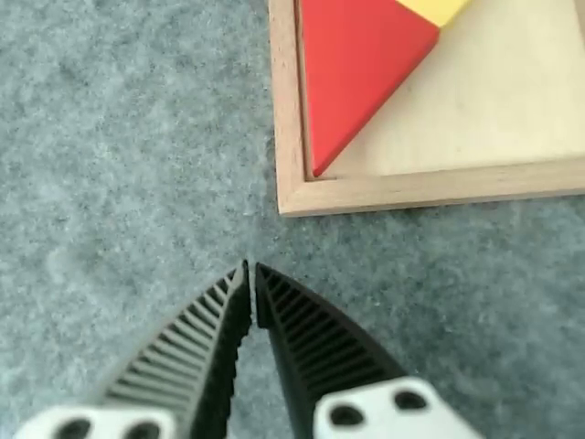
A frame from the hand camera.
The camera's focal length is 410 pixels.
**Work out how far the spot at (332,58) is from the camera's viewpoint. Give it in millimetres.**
142

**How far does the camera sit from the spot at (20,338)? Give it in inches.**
6.0

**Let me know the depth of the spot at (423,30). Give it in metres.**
0.138

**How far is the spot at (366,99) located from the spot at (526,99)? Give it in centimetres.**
5.0

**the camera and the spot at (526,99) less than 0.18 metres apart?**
yep

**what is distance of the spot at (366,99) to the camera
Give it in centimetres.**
13.7

